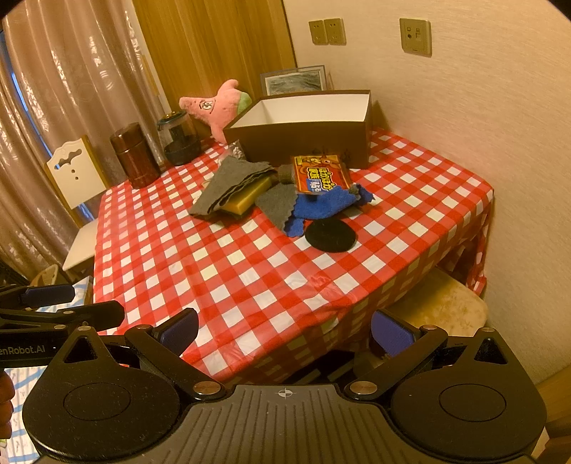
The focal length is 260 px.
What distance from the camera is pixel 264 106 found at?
0.746 m

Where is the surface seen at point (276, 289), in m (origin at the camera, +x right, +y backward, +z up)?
(-0.012, -0.395, -0.062)

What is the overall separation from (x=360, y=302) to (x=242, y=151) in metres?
0.450

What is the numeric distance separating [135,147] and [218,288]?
21.51 inches

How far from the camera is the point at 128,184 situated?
2.542 ft

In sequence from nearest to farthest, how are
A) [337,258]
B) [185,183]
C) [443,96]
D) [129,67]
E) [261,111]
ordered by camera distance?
1. [337,258]
2. [443,96]
3. [185,183]
4. [261,111]
5. [129,67]

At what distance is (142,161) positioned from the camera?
2.277 ft

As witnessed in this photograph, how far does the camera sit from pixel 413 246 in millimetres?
387

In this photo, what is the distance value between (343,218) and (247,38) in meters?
0.751

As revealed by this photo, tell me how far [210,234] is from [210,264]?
82 millimetres

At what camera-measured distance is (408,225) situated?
1.380 ft

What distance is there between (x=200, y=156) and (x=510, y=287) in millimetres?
978

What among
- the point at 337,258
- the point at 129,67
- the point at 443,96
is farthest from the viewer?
the point at 129,67

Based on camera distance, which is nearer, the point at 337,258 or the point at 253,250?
the point at 337,258

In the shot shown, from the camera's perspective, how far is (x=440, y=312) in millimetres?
499

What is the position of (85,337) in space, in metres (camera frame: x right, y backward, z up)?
(-0.068, -0.068, -0.030)

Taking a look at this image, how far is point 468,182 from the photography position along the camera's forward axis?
460 mm

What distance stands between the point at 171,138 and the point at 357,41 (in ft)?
2.021

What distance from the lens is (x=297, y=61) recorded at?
83.9 centimetres

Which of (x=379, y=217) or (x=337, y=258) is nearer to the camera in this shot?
(x=337, y=258)

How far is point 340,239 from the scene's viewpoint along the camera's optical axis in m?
0.426

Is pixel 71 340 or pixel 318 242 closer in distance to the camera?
pixel 71 340

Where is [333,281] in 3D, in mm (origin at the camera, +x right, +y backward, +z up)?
(69, -379, -48)
